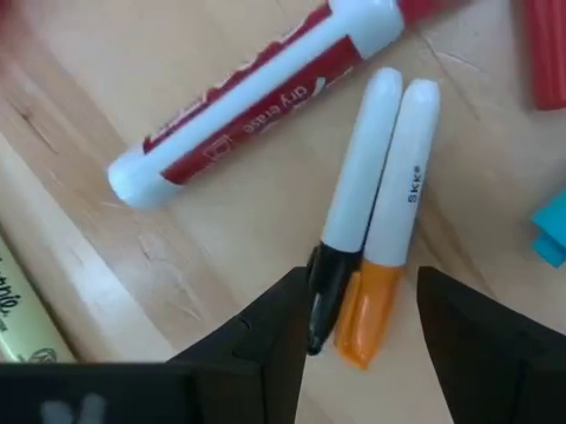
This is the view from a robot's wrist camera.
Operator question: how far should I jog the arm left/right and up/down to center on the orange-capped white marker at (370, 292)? right 2 mm, down 3 mm
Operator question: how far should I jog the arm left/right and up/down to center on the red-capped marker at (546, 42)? right 41 mm, up 62 mm
